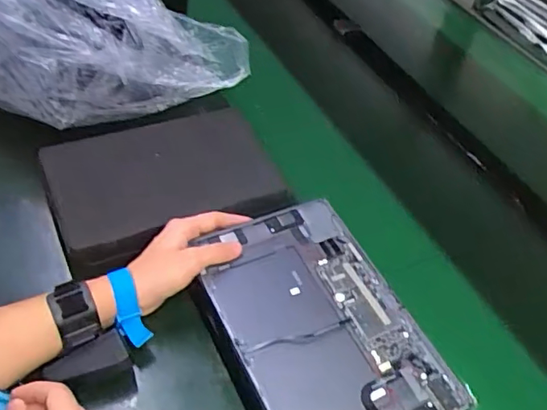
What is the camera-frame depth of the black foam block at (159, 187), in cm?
61.3
